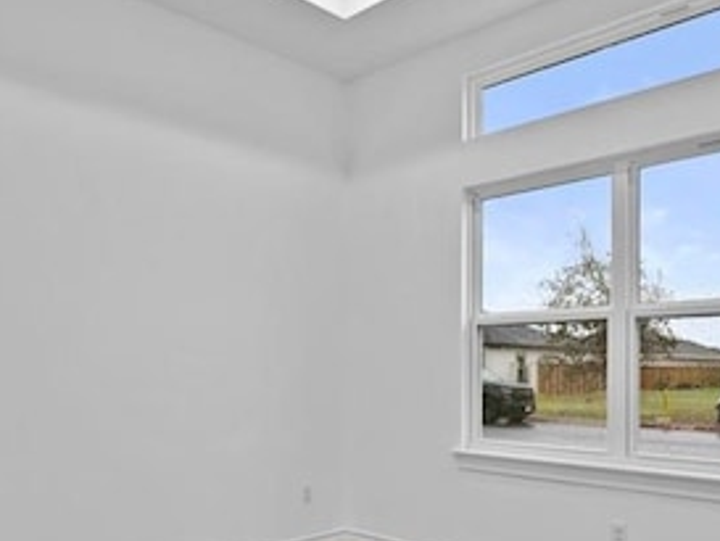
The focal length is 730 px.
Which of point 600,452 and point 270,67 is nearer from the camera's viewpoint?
point 600,452

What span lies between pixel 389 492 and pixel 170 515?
1.32 meters

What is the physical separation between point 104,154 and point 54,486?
5.14 feet

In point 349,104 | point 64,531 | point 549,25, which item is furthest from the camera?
point 349,104

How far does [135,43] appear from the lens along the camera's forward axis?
12.5 feet

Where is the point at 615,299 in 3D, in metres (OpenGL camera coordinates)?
(1.24, -0.15, -3.51)

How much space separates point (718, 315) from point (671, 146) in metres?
0.80

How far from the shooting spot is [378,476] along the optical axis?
14.2ft

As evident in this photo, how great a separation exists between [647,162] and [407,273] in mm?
1458

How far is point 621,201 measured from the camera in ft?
11.7

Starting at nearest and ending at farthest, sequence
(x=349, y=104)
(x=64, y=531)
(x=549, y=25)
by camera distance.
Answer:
1. (x=64, y=531)
2. (x=549, y=25)
3. (x=349, y=104)

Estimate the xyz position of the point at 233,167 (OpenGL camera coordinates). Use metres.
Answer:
(-0.69, 0.54, -4.13)

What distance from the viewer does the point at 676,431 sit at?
10.8 ft

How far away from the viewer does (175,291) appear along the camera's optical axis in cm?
379

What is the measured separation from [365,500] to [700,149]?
8.80 feet

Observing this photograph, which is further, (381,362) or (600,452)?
(381,362)

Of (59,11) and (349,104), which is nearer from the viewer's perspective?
(59,11)

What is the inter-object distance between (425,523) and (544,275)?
5.10 ft

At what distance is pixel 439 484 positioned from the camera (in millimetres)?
4034

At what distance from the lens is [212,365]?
3.89 m

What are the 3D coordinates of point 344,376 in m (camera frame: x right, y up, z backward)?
(-0.09, -0.68, -4.58)

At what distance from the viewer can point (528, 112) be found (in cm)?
396

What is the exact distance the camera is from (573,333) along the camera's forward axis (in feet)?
12.2
